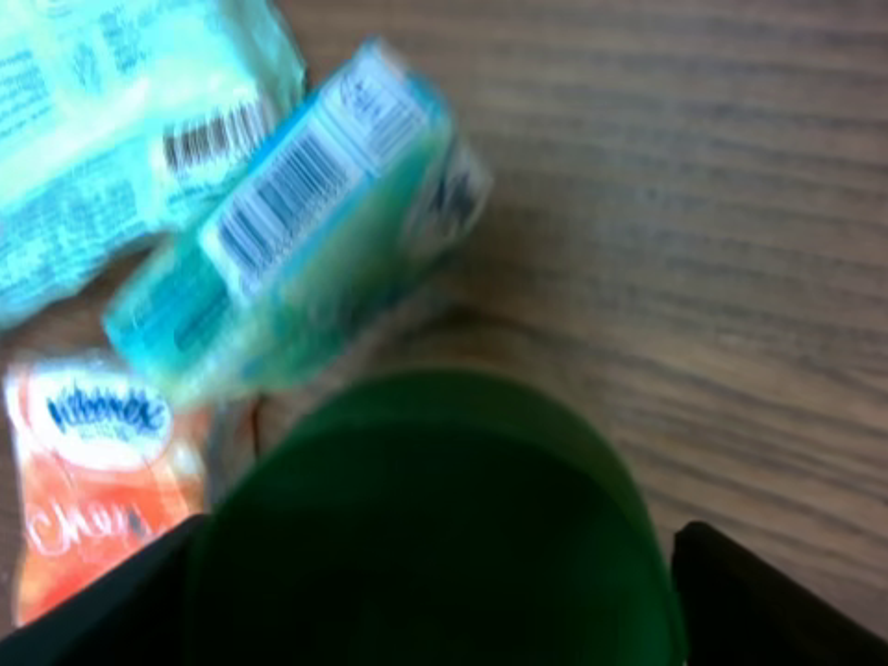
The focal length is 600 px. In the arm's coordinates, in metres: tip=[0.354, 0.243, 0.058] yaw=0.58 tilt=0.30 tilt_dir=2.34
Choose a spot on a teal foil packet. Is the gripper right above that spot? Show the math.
Teal foil packet: at (356, 202)
Spot straight below the gripper: (463, 550)
Error right in the picture: about -0.019 m
Error up in the picture: about 0.055 m
Picture right, in the arm's axes = (cos(yaw), sin(yaw)) = (cos(0.58), sin(0.58)) = (0.836, 0.548)
Picture up, in the arm's axes = (-sin(yaw), cos(yaw)) = (-0.548, 0.836)
Move = error right * picture right + error up * picture up = -0.019 * (0.836, 0.548) + 0.055 * (-0.548, 0.836) = (-0.046, 0.036) m
New position = tip + move = (0.354, 0.243) + (-0.046, 0.036) = (0.308, 0.279) m
Distance to move = sqrt((-0.046)^2 + 0.036^2) = 0.058 m
Lined up (within 0.02 m)? 0.058 >= 0.02, so no
